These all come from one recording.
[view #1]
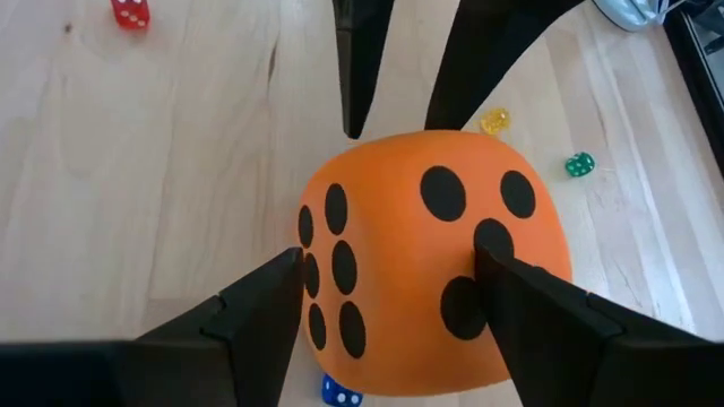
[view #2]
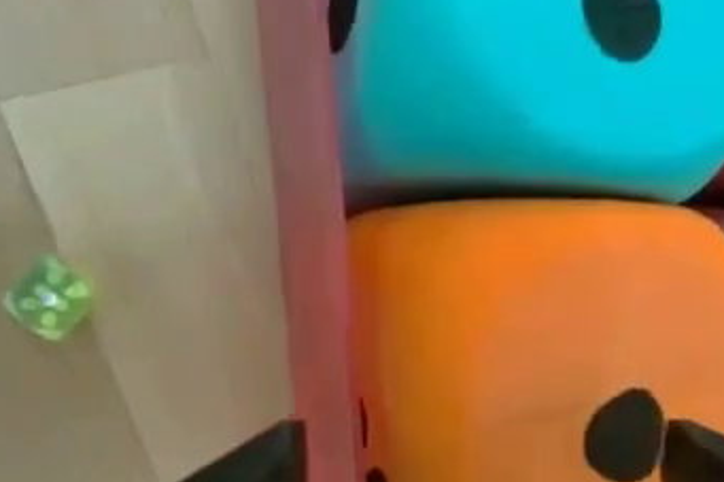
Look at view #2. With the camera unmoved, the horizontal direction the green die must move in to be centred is right.
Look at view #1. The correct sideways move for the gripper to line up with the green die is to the right.
